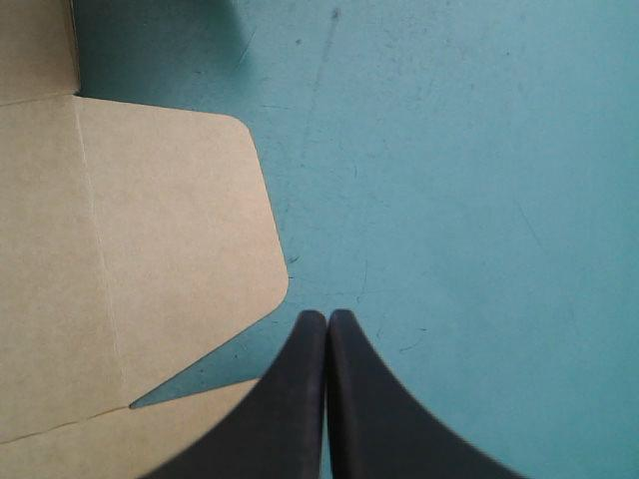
For pixel x=212, y=373 versus pixel x=285, y=20, the deeper object is pixel x=285, y=20.
Measured from the camera, pixel x=192, y=351 is 26.8cm away.
The camera depth at pixel x=613, y=310 is 32.3cm.
The camera's distance to pixel x=218, y=111 comes out to 31.7cm.
